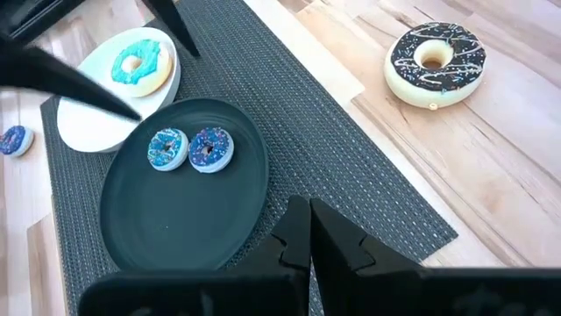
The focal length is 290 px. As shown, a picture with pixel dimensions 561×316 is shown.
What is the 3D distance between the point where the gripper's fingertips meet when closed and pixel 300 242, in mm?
40

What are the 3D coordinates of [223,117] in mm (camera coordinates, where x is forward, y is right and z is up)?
(313, -64, 47)

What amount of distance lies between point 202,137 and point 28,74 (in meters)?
0.164

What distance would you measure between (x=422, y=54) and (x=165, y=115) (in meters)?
0.276

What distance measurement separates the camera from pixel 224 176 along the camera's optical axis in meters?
0.292

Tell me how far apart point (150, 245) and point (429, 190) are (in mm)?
268

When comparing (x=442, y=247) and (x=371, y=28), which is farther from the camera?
(x=371, y=28)

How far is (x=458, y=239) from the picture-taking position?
0.714ft

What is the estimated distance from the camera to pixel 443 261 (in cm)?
21.5

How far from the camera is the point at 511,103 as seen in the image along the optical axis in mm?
242

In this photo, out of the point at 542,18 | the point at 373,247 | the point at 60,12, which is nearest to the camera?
the point at 373,247

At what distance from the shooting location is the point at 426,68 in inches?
10.08

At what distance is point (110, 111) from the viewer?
18.7cm

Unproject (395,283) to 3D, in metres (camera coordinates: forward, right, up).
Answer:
(0.042, 0.017, -0.018)

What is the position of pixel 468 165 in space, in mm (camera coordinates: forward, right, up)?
(234, 154, -4)

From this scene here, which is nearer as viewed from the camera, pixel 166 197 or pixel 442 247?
pixel 442 247

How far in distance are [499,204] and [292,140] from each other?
182 mm

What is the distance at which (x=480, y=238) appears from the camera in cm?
21.3

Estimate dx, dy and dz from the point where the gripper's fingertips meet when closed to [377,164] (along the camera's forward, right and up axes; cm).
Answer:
(14.8, 7.6, 1.5)

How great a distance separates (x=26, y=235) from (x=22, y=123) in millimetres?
207

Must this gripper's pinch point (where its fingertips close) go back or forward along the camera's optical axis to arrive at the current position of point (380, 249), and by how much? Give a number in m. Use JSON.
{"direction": "back", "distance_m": 0.043}

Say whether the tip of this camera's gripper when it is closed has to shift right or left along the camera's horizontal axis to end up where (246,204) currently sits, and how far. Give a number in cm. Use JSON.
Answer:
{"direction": "left", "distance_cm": 4.4}

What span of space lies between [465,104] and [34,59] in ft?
1.038

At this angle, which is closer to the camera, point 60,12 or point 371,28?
point 371,28

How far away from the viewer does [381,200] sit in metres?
0.245

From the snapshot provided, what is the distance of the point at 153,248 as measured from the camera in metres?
0.285

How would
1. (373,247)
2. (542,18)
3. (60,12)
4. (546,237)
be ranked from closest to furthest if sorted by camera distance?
(373,247)
(546,237)
(542,18)
(60,12)
